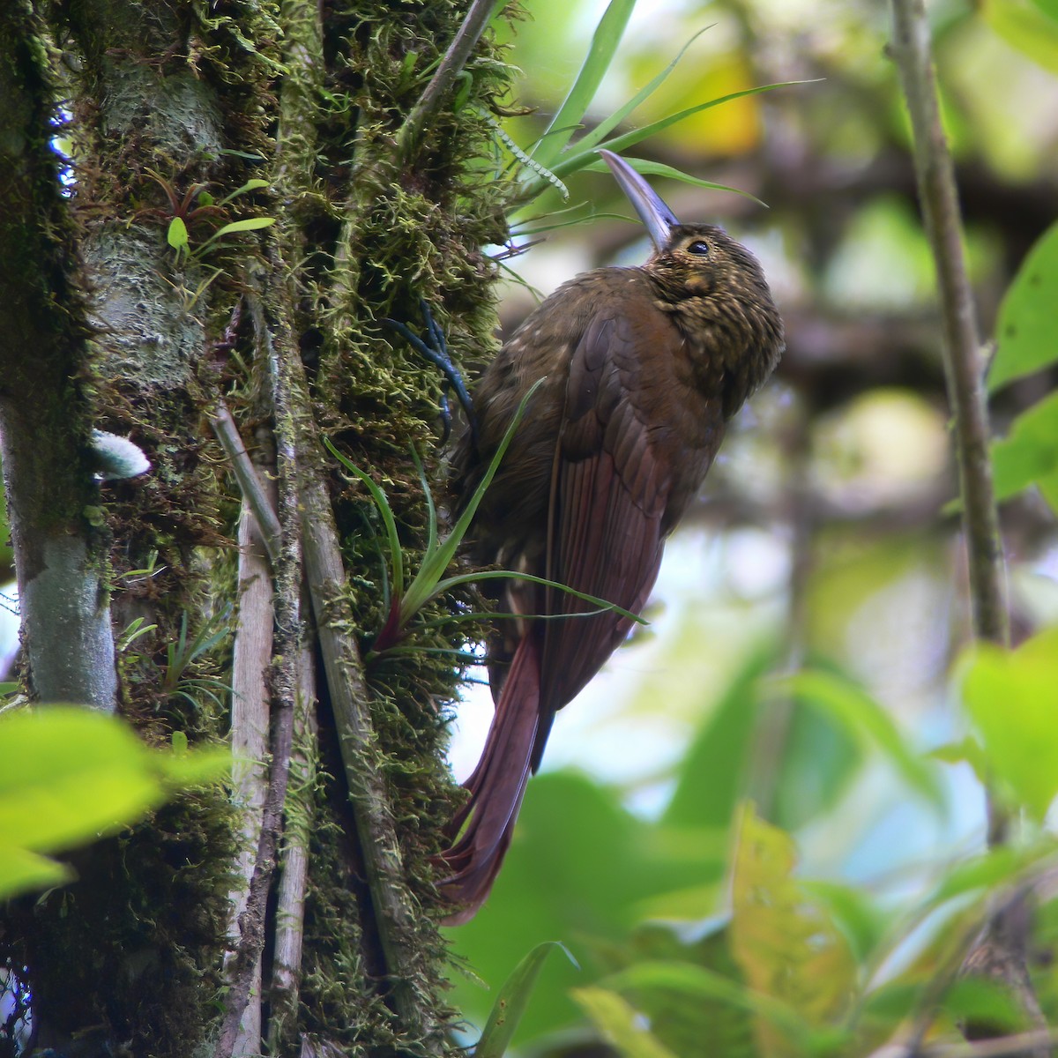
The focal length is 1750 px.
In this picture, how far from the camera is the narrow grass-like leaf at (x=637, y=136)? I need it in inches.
18.4

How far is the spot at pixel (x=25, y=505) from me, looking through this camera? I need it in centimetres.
35.5

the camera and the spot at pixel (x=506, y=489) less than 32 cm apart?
nope

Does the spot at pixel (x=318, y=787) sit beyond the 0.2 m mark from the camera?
yep

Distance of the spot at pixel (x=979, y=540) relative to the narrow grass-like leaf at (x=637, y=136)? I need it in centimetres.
14.0

